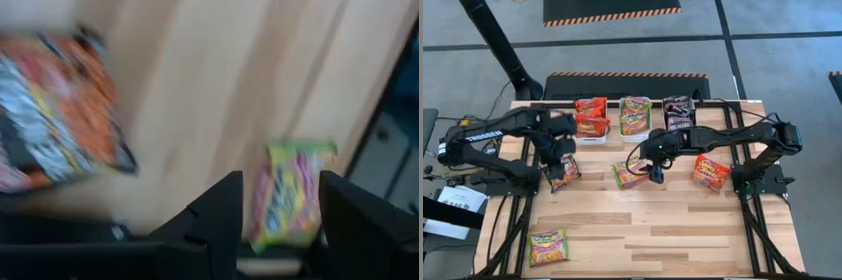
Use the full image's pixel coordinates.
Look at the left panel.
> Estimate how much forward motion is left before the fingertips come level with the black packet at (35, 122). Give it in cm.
Approximately 11.0 centimetres.
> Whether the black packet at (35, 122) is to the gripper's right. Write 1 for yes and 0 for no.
0
